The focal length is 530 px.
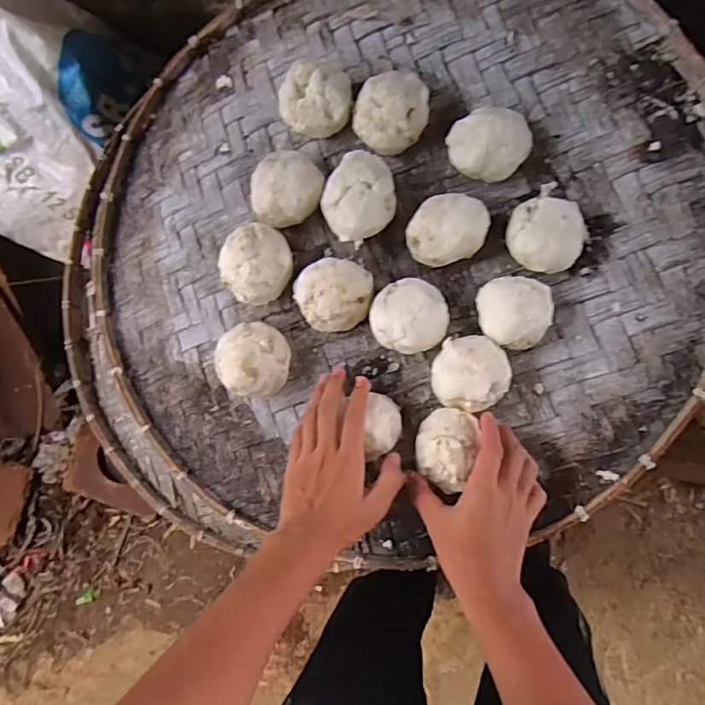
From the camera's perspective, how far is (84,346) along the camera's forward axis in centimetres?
75.2

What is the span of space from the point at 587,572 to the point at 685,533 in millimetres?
219

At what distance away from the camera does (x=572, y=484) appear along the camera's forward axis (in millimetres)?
532

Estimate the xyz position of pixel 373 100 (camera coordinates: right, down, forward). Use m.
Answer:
(0.022, -0.267, 0.563)

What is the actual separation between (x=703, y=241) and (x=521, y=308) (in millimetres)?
189

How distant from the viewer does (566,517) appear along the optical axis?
52.0cm

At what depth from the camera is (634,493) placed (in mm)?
1135

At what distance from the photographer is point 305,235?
24.04 inches

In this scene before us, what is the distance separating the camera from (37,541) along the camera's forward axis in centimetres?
125.2

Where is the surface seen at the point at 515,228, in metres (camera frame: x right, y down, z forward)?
(0.168, -0.128, 0.549)

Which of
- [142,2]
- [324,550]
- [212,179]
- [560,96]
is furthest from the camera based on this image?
[142,2]

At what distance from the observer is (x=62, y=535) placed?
4.102 ft

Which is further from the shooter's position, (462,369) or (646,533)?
(646,533)

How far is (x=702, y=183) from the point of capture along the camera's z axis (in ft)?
1.732

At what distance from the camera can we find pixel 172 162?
67.2cm

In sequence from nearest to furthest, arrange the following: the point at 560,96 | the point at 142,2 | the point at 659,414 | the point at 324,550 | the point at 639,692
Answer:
the point at 324,550 < the point at 659,414 < the point at 560,96 < the point at 142,2 < the point at 639,692

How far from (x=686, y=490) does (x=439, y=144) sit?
0.969 meters

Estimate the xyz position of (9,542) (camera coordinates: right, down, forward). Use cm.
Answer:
(-79.7, 44.2, 123.8)

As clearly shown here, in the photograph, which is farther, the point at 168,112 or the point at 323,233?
the point at 168,112

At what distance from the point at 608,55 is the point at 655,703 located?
1.206 m

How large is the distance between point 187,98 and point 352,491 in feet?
1.769

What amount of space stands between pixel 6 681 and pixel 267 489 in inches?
42.96

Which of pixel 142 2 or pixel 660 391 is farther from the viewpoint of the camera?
pixel 142 2
